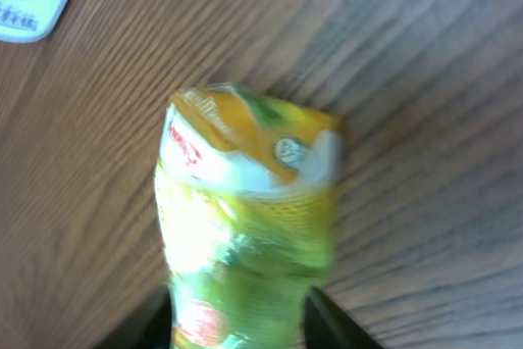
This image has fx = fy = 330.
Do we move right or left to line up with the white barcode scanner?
left

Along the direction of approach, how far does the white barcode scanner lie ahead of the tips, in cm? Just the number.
12.6

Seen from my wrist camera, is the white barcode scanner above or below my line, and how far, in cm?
up: 7.7

